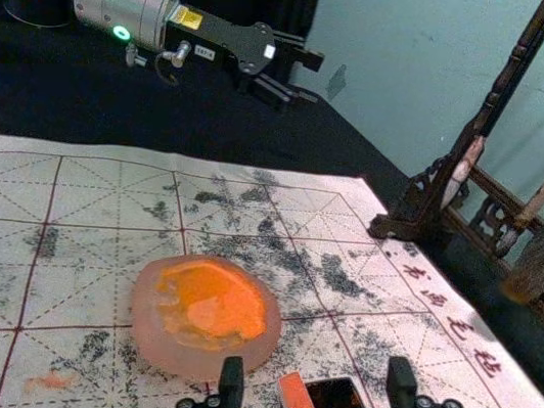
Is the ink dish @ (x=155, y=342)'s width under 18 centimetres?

Yes.

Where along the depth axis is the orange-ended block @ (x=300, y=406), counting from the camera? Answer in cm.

About 15.2 centimetres.

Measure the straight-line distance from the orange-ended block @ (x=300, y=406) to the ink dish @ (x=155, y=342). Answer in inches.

About 4.3 inches.

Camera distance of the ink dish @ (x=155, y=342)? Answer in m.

About 0.225 metres.

